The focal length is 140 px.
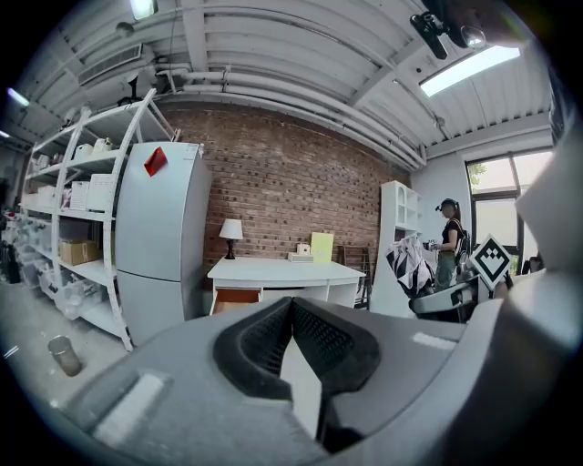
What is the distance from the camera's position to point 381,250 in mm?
1827

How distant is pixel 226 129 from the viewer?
49.21 inches

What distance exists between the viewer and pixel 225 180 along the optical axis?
1272 mm

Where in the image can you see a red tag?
(155, 161)

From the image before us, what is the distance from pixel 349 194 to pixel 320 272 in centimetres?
120.5

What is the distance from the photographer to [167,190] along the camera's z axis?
614 millimetres

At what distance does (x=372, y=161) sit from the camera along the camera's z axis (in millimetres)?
1925

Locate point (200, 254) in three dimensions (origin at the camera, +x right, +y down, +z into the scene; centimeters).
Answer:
(-81.1, 20.3, 110.2)

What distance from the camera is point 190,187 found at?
2.298 feet

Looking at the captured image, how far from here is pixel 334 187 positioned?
167.1 cm

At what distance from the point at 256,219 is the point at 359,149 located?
189.2cm

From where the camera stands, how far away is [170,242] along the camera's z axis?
2.072 feet

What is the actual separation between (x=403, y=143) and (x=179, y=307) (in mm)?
3203

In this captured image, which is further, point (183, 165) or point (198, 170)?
point (198, 170)

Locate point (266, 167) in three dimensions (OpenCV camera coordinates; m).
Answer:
(-0.268, -0.705, 1.401)

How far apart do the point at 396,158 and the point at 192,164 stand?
3.010 m

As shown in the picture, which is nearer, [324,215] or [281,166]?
[281,166]

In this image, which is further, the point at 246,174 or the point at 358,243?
the point at 358,243
